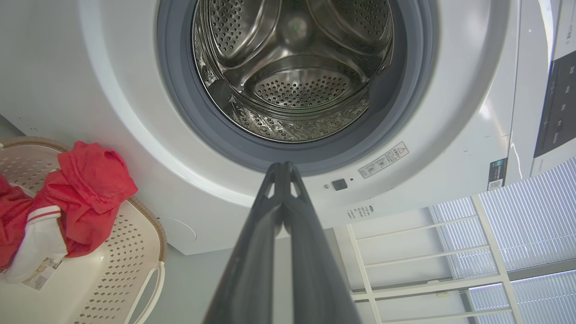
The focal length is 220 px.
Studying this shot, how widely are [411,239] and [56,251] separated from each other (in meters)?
2.766

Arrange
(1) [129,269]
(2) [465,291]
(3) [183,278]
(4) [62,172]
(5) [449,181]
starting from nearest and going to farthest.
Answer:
(4) [62,172], (5) [449,181], (1) [129,269], (3) [183,278], (2) [465,291]

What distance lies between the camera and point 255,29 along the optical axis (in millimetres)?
594

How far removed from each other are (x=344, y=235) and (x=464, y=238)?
3.975ft

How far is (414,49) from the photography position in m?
0.251

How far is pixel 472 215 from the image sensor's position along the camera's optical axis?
214.9 centimetres

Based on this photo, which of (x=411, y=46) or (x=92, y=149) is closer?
(x=411, y=46)

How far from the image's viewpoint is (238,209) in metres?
0.432

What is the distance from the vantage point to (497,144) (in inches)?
11.84

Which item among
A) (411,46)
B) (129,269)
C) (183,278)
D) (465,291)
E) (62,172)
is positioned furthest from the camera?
(465,291)

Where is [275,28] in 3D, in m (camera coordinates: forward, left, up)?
(0.585, 0.029, 0.339)

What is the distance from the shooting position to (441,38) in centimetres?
24.4

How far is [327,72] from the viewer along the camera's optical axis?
0.650 meters

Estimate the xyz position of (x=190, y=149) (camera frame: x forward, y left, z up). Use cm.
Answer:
(37.6, 16.2, 1.1)

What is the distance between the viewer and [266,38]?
1.980 feet

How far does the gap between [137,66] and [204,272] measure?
58.8cm

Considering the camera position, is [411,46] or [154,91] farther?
[154,91]

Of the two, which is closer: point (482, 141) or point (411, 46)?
point (411, 46)

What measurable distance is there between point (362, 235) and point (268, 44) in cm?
236.3

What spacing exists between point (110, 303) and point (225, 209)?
0.243m

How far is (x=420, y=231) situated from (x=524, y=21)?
261.3 cm

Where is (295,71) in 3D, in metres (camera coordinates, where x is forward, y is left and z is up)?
(0.653, -0.029, 0.250)

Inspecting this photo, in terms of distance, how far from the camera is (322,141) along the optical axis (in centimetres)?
40.4
